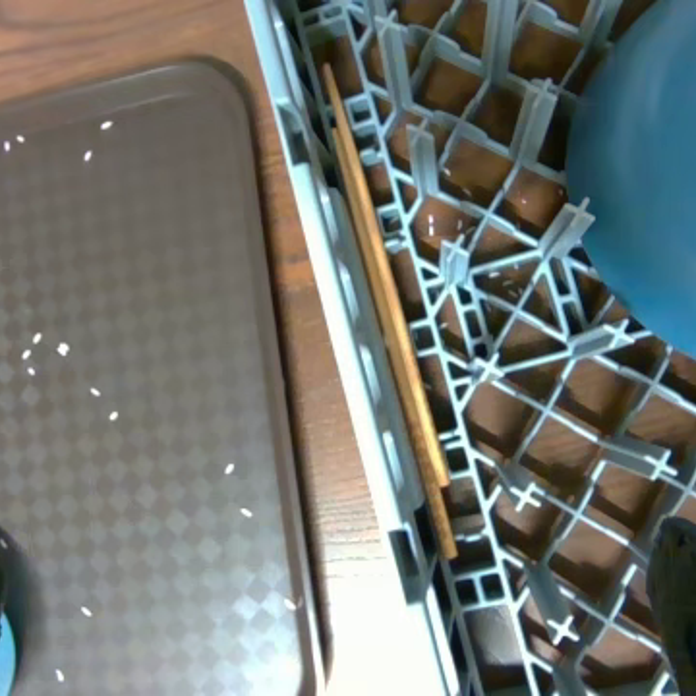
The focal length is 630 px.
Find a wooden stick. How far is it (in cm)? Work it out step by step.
Location: (434, 466)
Opposite edges: (323, 67), (455, 552)
Apparent span = sqrt((455 - 323)^2 + (552 - 67)^2) = 503 px
True span ≈ 27.5 cm
Distance = focal length * true span / apparent span = 630 * 27.5 / 503 = 34.4 cm
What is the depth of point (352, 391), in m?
0.260
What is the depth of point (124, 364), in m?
0.384
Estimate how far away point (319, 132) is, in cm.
34.4
